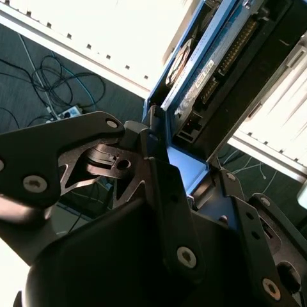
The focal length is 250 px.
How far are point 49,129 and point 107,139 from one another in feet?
0.07

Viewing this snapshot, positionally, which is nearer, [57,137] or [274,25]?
[57,137]

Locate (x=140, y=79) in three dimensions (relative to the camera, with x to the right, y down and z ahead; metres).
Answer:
(-0.025, -0.143, 0.488)

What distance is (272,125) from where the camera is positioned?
50.1 cm

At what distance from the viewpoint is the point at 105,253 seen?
2.52 inches

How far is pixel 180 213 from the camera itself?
80 millimetres

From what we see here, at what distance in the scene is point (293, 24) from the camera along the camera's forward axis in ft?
0.36

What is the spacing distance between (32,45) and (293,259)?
151.4 centimetres

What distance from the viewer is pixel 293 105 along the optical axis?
476mm

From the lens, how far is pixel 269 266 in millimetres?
79

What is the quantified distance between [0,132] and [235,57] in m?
1.77

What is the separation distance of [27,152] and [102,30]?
17.25 inches

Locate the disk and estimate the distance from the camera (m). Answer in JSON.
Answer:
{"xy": [227, 58], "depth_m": 0.122}

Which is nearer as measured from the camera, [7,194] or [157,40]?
[7,194]

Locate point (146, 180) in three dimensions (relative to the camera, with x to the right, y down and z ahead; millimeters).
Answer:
(-2, 10, 92)

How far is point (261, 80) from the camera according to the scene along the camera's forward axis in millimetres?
123

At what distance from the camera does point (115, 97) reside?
1.40 meters

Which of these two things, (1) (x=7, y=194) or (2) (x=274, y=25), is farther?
(2) (x=274, y=25)
